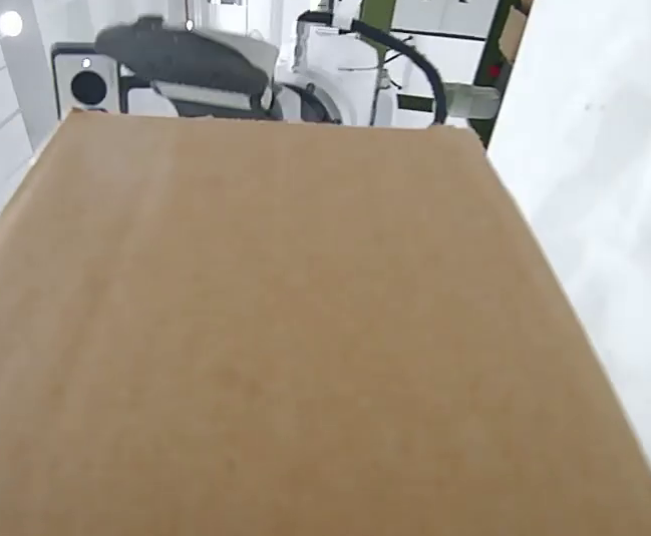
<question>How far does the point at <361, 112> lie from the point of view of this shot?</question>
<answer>30.3cm</answer>
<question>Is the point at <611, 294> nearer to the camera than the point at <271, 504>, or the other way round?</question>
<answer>The point at <271, 504></answer>
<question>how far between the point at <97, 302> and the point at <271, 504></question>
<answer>3.7cm</answer>
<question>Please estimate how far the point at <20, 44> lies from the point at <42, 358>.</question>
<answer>529.2cm</answer>
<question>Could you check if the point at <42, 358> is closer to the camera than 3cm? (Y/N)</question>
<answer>N</answer>
